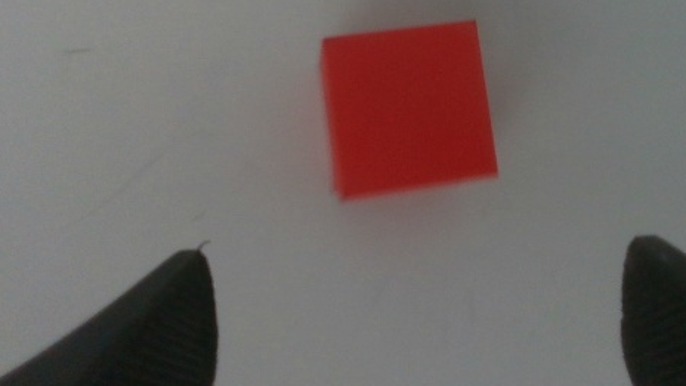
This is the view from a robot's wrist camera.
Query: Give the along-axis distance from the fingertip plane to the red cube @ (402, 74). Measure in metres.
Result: 0.101 m
